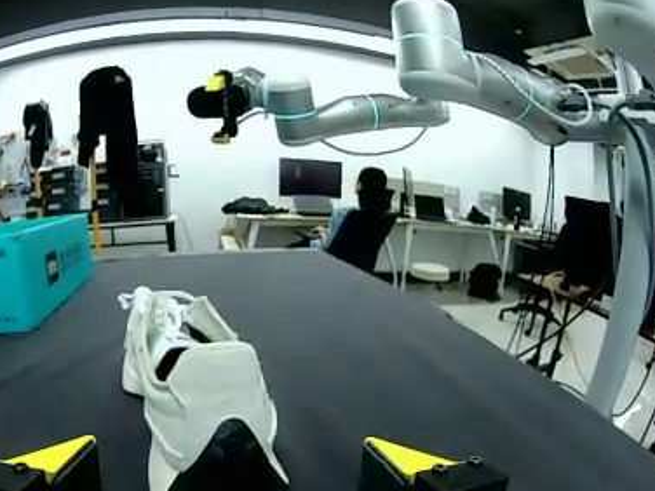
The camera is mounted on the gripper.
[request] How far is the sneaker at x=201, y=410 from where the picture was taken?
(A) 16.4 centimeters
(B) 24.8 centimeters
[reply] (A)
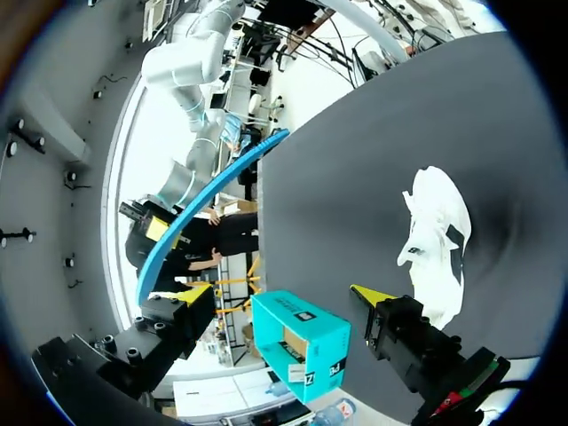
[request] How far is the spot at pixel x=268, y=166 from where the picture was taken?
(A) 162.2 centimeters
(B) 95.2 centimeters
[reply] (B)
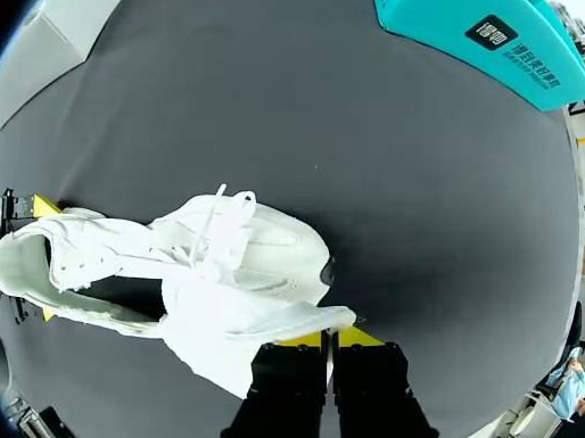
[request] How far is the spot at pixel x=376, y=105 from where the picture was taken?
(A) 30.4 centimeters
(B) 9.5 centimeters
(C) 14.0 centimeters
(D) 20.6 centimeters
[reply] (D)
